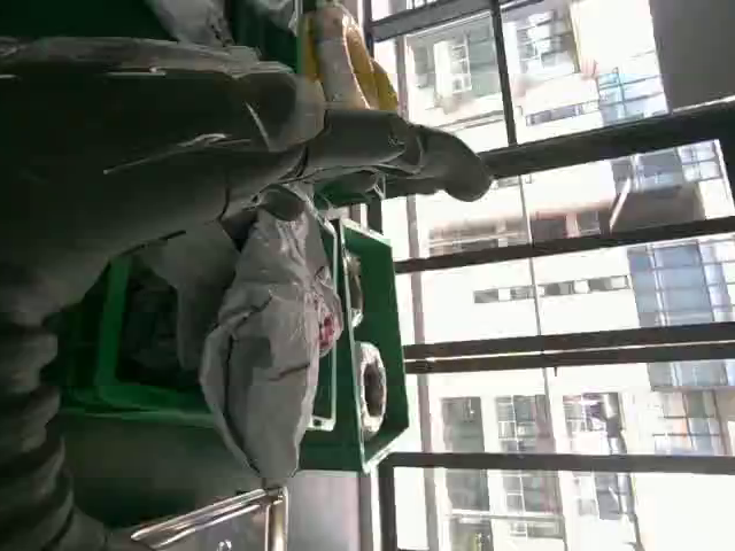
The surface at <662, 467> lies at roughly 203 cm from the camera.
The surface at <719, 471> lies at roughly 194 cm from the camera.
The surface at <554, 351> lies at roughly 236 cm from the camera.
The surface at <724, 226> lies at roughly 220 cm from the camera.
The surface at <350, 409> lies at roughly 64 cm from the camera.
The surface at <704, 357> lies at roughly 209 cm from the camera.
